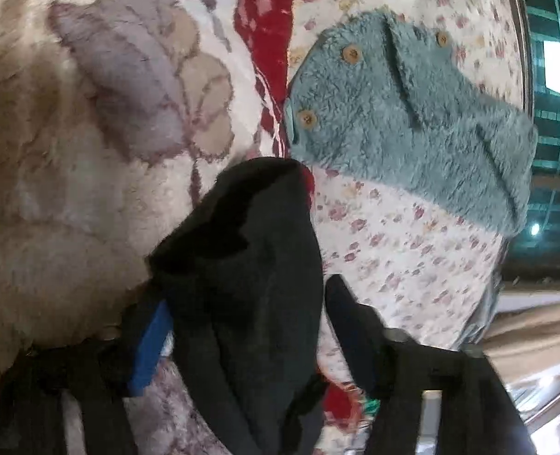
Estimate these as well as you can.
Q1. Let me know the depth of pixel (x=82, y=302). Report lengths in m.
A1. I'd estimate 0.072m.

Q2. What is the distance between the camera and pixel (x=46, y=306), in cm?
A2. It's about 5.9cm away.

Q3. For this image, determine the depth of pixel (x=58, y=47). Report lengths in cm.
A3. Pixel (x=58, y=47) sits about 5.6cm away.

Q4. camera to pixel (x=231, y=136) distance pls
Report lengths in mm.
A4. It's about 173mm away.

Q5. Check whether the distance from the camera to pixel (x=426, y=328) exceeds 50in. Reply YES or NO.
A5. NO

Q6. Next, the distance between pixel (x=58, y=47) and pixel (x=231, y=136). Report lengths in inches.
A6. Straight line: 4.9in.

